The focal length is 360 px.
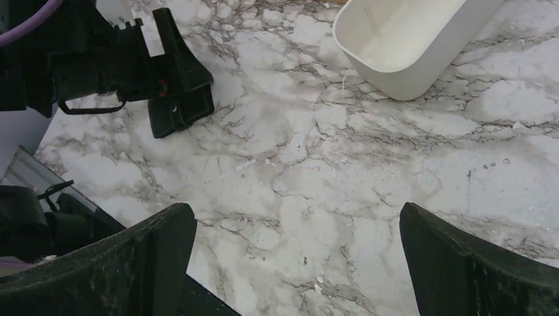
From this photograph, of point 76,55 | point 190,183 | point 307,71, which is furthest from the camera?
point 190,183

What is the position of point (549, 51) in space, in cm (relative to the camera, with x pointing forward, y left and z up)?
(33.2, -26.7, 10.6)

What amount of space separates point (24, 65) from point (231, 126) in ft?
0.754

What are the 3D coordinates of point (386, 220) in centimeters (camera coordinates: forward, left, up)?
(36.6, -11.2, -6.5)

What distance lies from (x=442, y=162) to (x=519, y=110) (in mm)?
88

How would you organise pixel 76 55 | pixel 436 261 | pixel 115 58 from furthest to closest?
1. pixel 115 58
2. pixel 76 55
3. pixel 436 261

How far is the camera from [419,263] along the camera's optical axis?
0.392 feet

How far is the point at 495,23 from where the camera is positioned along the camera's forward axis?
1.192ft

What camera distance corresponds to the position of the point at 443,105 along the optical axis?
36.8 cm

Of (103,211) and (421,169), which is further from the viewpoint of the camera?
(103,211)

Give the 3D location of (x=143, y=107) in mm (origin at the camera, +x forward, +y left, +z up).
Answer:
(592, 216, 81)

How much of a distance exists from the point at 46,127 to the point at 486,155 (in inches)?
31.24

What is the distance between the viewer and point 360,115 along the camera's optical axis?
0.410 meters

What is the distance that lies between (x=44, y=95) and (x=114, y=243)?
1.104ft

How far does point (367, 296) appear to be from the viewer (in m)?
0.356

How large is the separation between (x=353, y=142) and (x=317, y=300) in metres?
0.179

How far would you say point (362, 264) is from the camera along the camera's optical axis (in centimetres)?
36.7

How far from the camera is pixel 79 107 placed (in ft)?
2.102

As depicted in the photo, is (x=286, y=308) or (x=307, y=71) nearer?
(x=286, y=308)

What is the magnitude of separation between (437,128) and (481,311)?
0.322 meters

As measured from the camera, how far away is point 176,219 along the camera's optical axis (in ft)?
0.437

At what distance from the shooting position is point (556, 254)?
28.9cm
